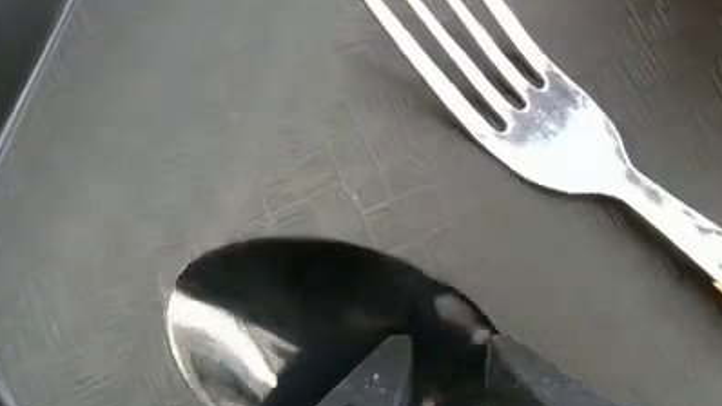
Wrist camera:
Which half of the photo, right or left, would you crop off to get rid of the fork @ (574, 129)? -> Right.
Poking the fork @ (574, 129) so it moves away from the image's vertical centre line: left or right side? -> Left.
